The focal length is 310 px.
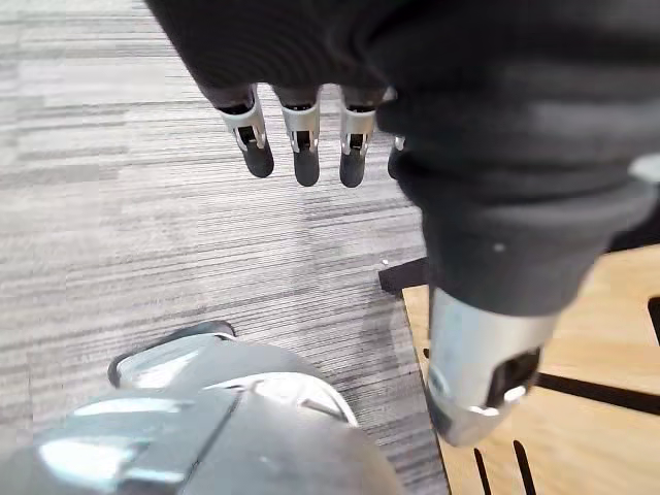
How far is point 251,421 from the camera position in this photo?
148mm

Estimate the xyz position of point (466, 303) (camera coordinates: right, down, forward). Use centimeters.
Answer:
(2.9, 1.1, 7.1)

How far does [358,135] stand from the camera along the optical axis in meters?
0.151

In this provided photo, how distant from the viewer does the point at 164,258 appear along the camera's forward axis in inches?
22.25

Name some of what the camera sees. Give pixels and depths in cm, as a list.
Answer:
- floor [125,205]: 57.1 cm

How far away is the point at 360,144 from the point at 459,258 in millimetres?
110

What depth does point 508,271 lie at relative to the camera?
0.062m

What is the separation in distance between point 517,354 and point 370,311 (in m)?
0.552

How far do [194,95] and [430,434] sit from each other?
32.43 inches

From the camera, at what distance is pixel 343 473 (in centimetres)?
12.9

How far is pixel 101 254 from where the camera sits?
545 millimetres

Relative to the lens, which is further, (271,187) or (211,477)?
(271,187)

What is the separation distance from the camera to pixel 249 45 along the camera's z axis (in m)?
0.070

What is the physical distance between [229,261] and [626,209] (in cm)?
59.1

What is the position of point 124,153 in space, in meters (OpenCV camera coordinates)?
(-0.404, -0.196, 0.591)

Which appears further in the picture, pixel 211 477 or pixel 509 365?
pixel 211 477

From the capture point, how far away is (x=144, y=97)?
0.625m

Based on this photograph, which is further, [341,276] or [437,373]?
[341,276]
